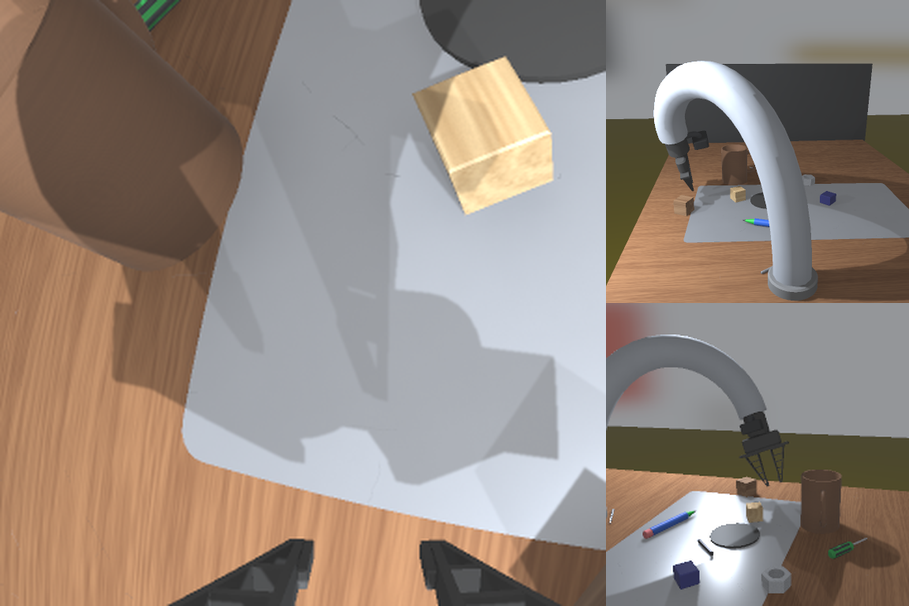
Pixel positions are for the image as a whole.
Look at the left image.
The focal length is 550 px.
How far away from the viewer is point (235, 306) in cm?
20.3

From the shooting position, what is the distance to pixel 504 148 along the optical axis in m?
0.141

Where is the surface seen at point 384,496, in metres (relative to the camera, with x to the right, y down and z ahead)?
(0.025, 0.060, 0.163)

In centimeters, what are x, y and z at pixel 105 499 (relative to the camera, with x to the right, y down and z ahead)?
(-8.4, 8.0, 21.1)

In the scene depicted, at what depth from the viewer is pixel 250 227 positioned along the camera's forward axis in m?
0.209

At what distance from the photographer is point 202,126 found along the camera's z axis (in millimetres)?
193

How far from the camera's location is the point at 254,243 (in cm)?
20.7

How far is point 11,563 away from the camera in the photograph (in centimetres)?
23.0

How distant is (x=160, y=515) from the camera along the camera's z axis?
0.197 m

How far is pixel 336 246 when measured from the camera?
0.191 metres
